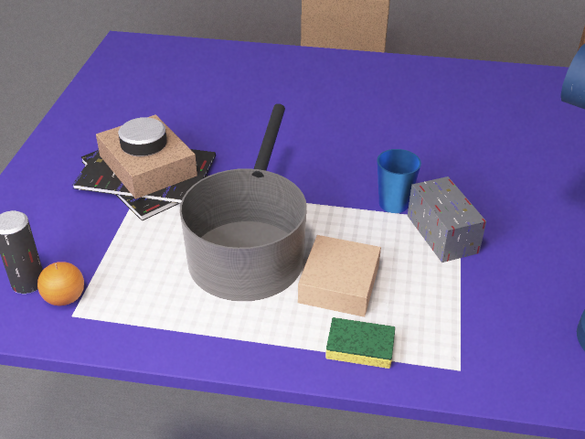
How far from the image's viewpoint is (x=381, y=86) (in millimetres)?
1682

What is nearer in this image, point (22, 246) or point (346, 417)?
point (22, 246)

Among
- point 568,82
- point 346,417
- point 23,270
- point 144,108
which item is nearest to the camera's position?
point 568,82

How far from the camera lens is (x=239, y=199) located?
1278 mm

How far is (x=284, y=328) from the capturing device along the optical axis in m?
1.123

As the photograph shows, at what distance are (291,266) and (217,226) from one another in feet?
0.634

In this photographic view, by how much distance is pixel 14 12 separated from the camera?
12.963 feet

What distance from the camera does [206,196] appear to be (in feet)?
4.065

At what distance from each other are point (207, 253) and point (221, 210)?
0.178 m

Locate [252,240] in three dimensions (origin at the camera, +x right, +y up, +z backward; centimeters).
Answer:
(-6.8, -3.7, -126.9)

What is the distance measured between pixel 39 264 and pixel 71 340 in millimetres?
144

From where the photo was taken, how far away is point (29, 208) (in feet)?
4.392

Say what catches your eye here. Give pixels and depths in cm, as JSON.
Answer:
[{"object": "box", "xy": [446, 219], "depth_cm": 121.1}, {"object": "pot", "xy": [243, 223], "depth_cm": 130.3}]

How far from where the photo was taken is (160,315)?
1142mm

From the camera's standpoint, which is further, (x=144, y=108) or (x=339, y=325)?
(x=144, y=108)

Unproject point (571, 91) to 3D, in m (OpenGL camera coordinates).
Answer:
(0.404, 0.186, -1.068)

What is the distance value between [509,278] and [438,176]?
0.938 ft

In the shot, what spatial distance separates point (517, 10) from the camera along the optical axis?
402.7 centimetres
